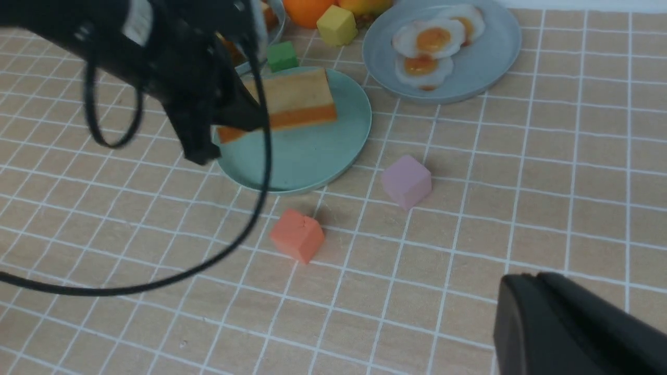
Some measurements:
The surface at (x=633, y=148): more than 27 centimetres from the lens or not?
Yes
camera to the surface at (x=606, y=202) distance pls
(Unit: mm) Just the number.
439
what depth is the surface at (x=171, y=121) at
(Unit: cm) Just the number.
38.5
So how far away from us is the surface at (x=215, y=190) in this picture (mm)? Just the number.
539
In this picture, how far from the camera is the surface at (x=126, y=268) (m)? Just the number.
0.506
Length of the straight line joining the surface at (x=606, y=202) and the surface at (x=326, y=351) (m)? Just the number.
0.290
